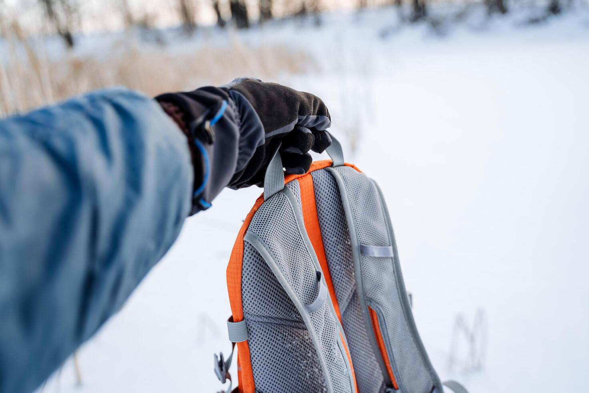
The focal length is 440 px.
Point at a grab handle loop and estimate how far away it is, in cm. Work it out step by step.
Location: (279, 174)
Endpoints: (264, 181), (341, 146)
Size in pixels = sqrt((341 - 264)**2 + (181 - 146)**2) = 85 px
Physical size ~ 11.3 cm
Distance from the camera = focal length * physical size / size in pixels = 440 * 11.3 / 85 = 58.5 cm
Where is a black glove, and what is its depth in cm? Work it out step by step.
Location: (247, 132)
Endpoints: (189, 139), (330, 121)
Size in pixels = sqrt((330 - 189)**2 + (139 - 121)**2) = 142 px
Physical size ~ 16.0 cm
Distance from the camera = focal length * physical size / size in pixels = 440 * 16.0 / 142 = 49.6 cm
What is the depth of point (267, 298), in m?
0.58
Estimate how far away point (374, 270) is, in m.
0.67
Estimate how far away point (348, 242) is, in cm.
67.8
